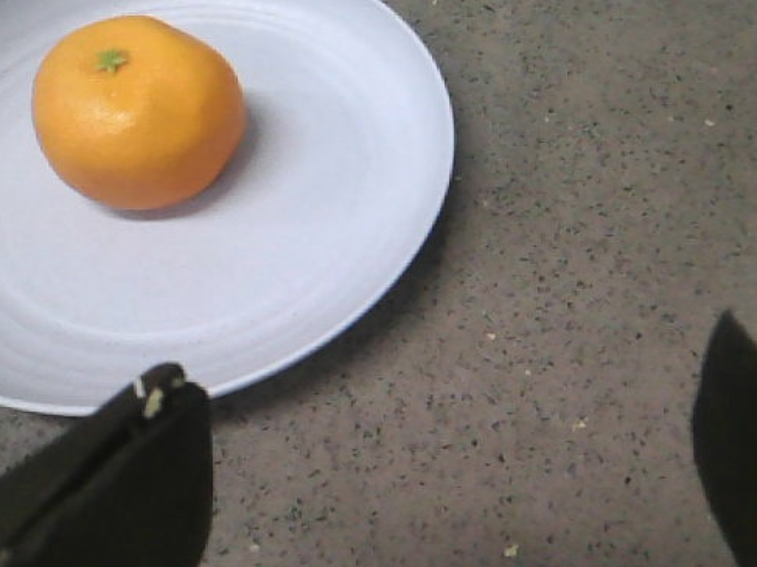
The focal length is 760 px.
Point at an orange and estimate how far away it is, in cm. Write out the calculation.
Pixel: (137, 103)
Edges: (93, 197), (176, 30)
Apparent size = sqrt((176 - 93)^2 + (197 - 30)^2) = 186 px
Physical size ≈ 7.0 cm
Distance = focal length * physical size / apparent size = 760 * 7.0 / 186 = 28.6 cm
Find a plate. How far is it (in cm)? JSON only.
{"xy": [69, 294], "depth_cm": 28.6}
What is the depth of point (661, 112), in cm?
34.8
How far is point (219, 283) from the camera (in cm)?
28.9
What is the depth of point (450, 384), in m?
0.27
